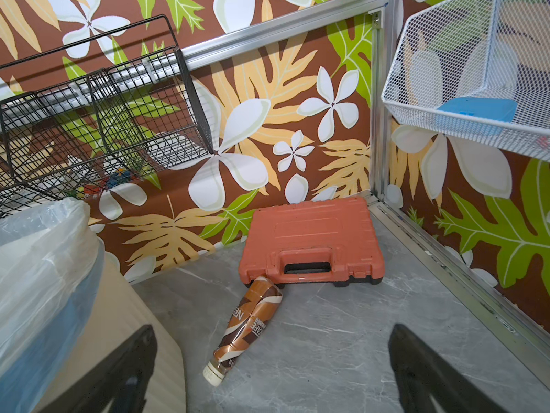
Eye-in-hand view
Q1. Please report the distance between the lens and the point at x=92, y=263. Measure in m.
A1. Roughly 0.217 m.

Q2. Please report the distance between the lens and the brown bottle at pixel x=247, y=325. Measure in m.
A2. Roughly 0.368 m.

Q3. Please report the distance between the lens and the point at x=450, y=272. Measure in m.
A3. Roughly 0.431 m.

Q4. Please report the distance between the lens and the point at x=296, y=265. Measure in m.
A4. Roughly 0.461 m.

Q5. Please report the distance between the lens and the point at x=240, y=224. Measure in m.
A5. Roughly 0.603 m.

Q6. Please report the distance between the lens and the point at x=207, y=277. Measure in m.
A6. Roughly 0.525 m.

